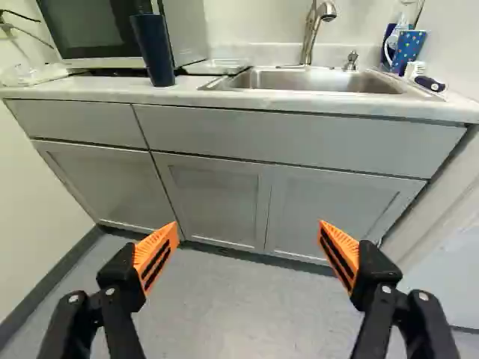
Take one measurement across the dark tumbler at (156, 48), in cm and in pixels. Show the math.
True size ≈ 7.9 cm
Opposite edges: (141, 53), (169, 45)
Apparent size = √((169 - 141)² + (53 - 45)²) = 29 px
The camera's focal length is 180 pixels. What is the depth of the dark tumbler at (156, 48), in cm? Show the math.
Depth = focal length × true size / apparent size = 180 × 7.9 / 29 = 49.0 cm
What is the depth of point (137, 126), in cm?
58.9
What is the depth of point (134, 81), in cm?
60.7
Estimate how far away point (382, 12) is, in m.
0.73
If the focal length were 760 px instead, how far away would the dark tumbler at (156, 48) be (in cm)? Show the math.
Depth = focal length × true size / apparent size = 760 × 7.9 / 29 = 207.0 cm
